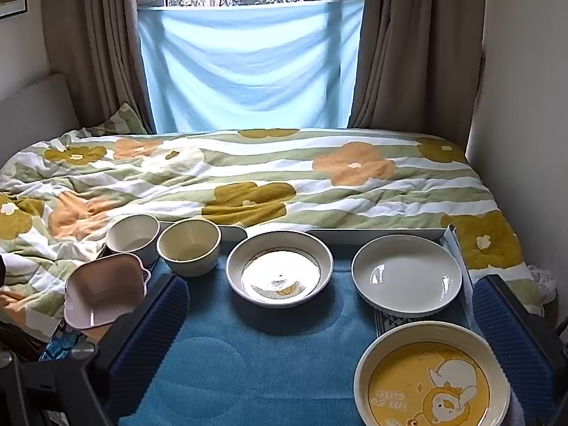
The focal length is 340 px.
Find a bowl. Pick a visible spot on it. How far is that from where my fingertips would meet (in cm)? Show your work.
Where the fingertips would meet: pixel (332, 274), depth ≈ 12.9 cm
Bowl: pixel (277, 269), depth ≈ 55.5 cm
Ahead = object depth - fingertip depth = 55.5 - 12.9 = 42.6 cm
Right of the fingertips ≈ -8.9 cm
Down from the fingertips ≈ 11.3 cm
Total distance = sqrt(ahead^2 + right^2 + down^2) = sqrt(42.6^2 + (-8.9)^2 + 11.3^2) = 45.0 cm
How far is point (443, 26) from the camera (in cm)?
134.6
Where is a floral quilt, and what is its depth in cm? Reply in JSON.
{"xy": [49, 210], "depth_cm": 86.3}
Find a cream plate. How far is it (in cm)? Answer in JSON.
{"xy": [402, 274], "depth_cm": 55.5}
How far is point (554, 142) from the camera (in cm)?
87.7
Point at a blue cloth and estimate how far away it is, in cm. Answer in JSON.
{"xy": [223, 66], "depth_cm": 161.8}
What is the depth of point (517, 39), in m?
1.046
